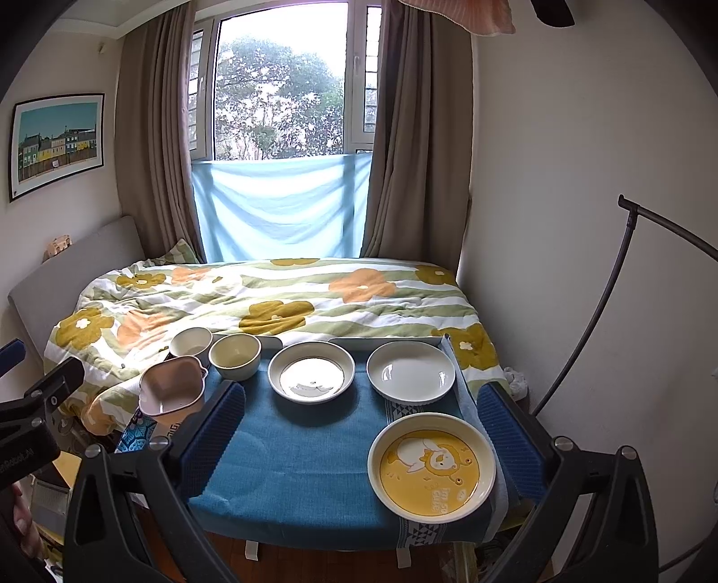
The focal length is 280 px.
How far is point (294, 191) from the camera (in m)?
1.578
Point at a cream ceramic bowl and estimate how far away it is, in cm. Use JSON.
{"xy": [235, 357], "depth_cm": 56.6}
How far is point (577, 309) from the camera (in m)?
0.618
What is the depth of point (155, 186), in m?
1.296
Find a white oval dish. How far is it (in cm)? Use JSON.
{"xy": [409, 371], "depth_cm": 56.1}
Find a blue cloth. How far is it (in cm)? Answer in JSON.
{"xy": [295, 207], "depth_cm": 162.4}
